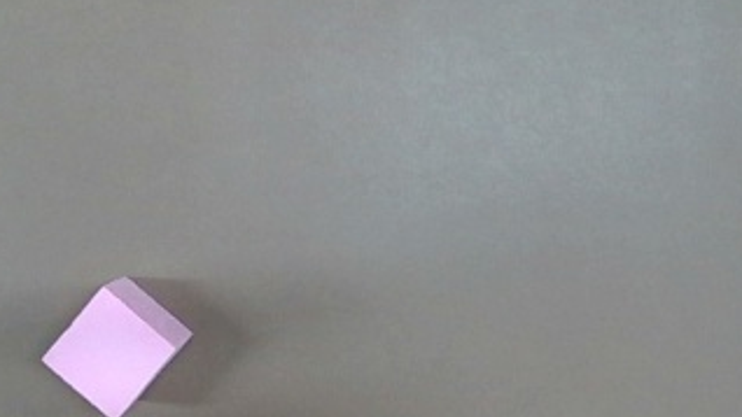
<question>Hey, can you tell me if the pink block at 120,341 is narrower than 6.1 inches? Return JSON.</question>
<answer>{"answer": true}</answer>
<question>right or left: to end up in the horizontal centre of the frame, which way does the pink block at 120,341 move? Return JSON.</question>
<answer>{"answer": "right"}</answer>
